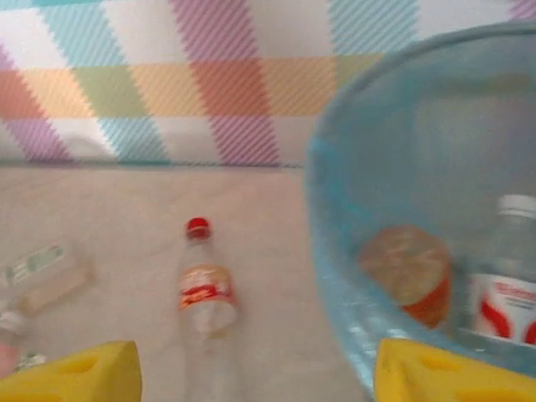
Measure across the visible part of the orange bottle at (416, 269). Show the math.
Physical span ≈ 5.8 cm
Edges: (379, 233), (446, 298)
Span in pixels = √((446 − 379)² + (298 − 233)²) = 93 px
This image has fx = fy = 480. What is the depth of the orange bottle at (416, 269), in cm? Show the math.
Distance = focal length × physical span ÷ span in pixels = 480 × 5.8 ÷ 93 = 29.9 cm
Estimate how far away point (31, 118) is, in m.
0.735
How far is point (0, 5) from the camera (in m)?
0.584
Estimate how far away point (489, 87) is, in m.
0.349
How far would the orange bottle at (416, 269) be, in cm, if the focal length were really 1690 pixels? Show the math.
Distance = focal length × physical span ÷ span in pixels = 1690 × 5.8 ÷ 93 = 105.4 cm
